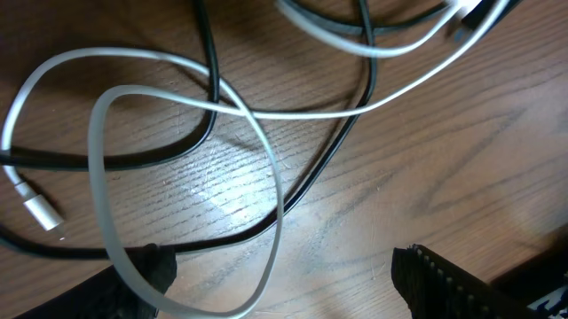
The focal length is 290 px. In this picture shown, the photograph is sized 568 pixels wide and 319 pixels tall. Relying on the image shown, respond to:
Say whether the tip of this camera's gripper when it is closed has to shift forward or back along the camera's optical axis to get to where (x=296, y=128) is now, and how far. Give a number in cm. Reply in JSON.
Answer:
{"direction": "forward", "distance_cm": 6.9}

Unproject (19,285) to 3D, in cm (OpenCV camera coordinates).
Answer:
(-14.3, 6.8, 15.4)

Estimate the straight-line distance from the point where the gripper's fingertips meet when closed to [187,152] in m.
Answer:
0.08

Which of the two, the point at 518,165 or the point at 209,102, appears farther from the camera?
the point at 518,165

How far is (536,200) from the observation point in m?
0.27

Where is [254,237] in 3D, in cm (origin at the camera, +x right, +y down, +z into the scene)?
(-2.1, 5.0, 18.7)

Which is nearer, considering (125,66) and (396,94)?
(125,66)

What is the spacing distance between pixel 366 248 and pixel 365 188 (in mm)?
56

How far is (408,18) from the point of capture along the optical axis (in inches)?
6.21

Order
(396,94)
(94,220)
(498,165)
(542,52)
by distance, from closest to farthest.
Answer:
(94,220) < (396,94) < (542,52) < (498,165)

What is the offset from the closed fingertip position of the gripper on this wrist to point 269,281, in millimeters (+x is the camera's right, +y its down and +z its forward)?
(-11, 54, 112)

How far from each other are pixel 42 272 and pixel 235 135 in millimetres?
128

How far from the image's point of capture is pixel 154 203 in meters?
0.16

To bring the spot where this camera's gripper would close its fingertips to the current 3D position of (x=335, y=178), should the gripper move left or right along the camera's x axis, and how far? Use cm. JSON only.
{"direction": "right", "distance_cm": 3.3}

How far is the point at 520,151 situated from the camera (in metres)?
0.23

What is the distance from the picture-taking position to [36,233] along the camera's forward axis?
0.14 m

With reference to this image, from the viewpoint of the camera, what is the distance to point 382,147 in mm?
188

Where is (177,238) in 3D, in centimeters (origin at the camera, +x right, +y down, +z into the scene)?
(-6.5, 4.7, 17.0)

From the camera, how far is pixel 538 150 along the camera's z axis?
23.7 cm

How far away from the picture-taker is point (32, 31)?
0.372ft

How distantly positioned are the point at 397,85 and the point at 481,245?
0.644 ft

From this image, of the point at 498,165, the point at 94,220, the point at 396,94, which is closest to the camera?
the point at 94,220

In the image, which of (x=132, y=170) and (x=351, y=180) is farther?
(x=351, y=180)

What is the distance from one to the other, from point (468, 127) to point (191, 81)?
187mm

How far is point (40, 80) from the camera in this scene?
121mm

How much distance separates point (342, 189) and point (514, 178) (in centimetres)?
16.5

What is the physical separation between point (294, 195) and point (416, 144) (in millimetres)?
91
